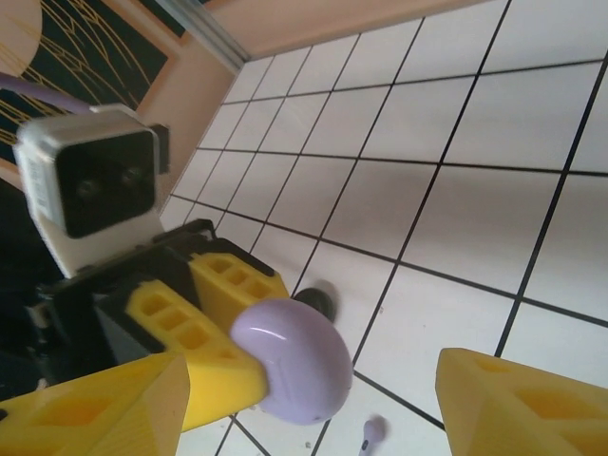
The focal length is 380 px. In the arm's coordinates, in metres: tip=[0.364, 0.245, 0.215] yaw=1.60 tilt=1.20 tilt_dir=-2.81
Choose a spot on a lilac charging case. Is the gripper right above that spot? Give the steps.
Lilac charging case: at (298, 346)
Going straight down, the gripper lands at: (516, 446)
Gap right in the image ≈ -0.019 m
Gap up in the image ≈ 0.015 m
Image right, in the arm's axes = (cos(yaw), sin(yaw)) = (cos(1.60), sin(1.60)) = (-0.029, 1.000)
Image up, in the arm's axes = (-sin(yaw), cos(yaw)) = (-1.000, -0.029)
Move = gap right * image right + gap up * image up = -0.019 * (-0.029, 1.000) + 0.015 * (-1.000, -0.029) = (-0.014, -0.019) m
Target = tip + move = (0.364, 0.245) + (-0.014, -0.019) = (0.350, 0.226) m
Length of the move = sqrt((-0.014)^2 + (-0.019)^2) = 0.024 m
Lined up (within 0.02 m)? 0.024 >= 0.02, so no
